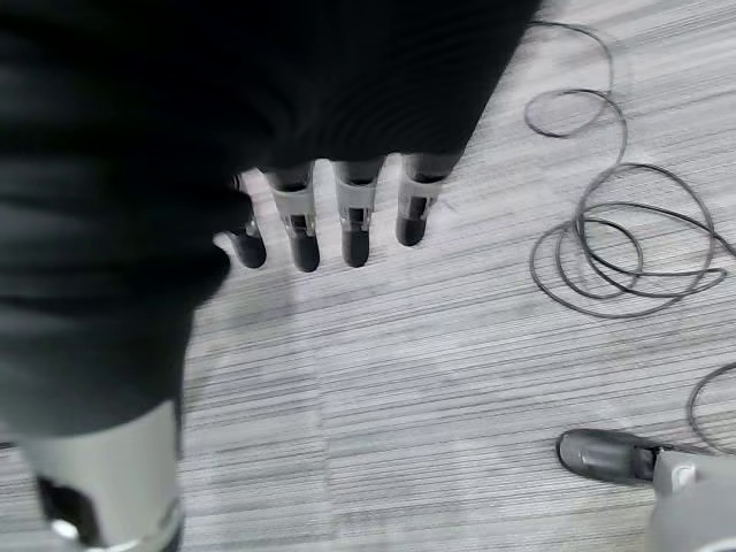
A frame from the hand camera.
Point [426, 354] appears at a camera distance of 24.8 inches.
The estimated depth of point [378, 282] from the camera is 26.5 inches.
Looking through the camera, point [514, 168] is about 26.5 inches away.
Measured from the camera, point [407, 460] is 23.9 inches away.
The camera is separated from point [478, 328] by 24.4 inches.
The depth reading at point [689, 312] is 22.1 inches.
